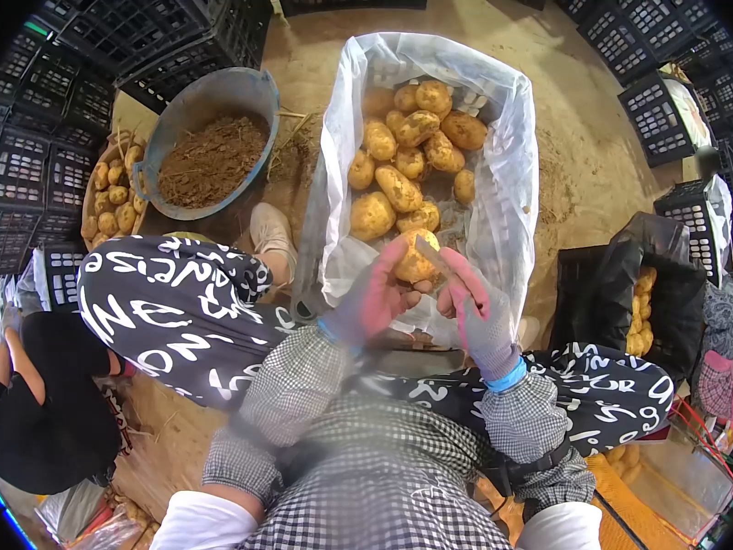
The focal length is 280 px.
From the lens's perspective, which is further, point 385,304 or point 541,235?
point 541,235

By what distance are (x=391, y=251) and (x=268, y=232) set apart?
1.250ft

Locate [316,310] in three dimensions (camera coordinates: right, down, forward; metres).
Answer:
(-0.070, 0.051, 0.395)

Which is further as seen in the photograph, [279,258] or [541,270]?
[541,270]

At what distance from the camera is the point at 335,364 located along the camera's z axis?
31.5 cm

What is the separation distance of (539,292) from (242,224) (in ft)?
2.67

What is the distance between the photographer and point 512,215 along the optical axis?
1.322 feet

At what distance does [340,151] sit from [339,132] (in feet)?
0.10

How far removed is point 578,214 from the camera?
2.178 ft

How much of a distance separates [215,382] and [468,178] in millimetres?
605

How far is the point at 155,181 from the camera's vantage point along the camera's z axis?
54.5cm

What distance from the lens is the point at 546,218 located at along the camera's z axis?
2.154 ft

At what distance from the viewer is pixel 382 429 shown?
310 mm

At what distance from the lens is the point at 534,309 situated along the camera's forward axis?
66.6 cm

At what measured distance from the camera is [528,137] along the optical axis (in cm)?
37.6

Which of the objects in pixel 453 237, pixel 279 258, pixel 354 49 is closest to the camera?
pixel 354 49

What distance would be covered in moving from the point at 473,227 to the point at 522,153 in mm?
202

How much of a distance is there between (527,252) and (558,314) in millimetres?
402

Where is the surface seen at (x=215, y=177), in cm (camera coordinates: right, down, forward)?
(-37.5, -24.2, 60.0)

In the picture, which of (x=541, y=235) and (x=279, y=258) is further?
(x=541, y=235)

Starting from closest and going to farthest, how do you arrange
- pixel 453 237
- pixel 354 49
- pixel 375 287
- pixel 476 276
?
pixel 476 276 < pixel 375 287 < pixel 354 49 < pixel 453 237

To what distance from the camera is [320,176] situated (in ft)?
1.27

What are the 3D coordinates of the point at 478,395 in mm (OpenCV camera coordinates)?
(157, 169, 349)
